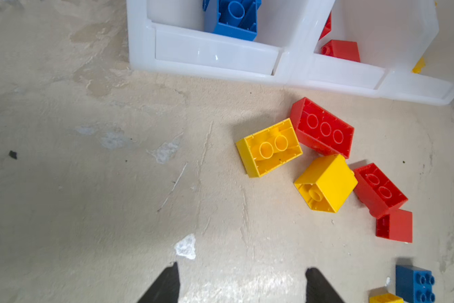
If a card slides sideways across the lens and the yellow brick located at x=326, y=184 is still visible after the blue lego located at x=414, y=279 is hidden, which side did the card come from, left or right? right
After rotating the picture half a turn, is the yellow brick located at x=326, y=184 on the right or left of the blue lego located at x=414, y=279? right
